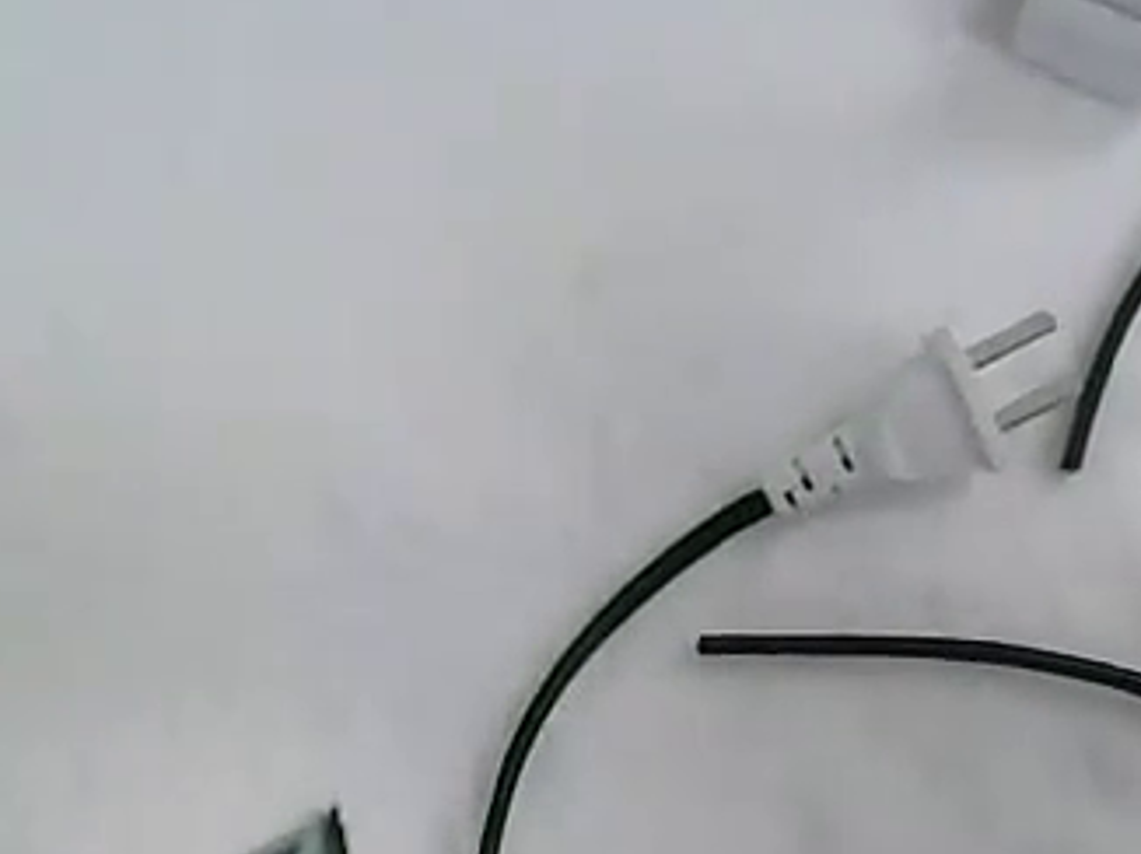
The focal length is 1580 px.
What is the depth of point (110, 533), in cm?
28.3
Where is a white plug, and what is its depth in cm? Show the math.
Location: (943, 414)
Opposite edges: (887, 382), (967, 475)
Span in the image = sqrt((967 - 887)^2 + (475 - 382)^2) = 123 px
Real span: about 2.0 cm
Depth = focal length * real span / span in the image = 1580 * 2.0 / 123 = 25.7 cm
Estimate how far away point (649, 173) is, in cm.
27.9
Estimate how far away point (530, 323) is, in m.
0.28
